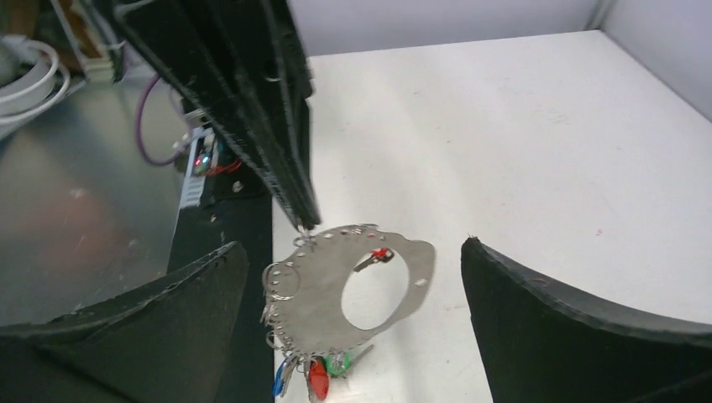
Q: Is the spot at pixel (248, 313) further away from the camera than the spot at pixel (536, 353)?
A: Yep.
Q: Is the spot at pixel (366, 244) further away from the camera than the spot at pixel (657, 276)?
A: Nope.
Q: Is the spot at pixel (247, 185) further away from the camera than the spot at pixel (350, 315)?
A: Yep.
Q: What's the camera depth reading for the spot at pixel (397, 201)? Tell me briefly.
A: The camera is 500 millimeters from the spot at pixel (397, 201).
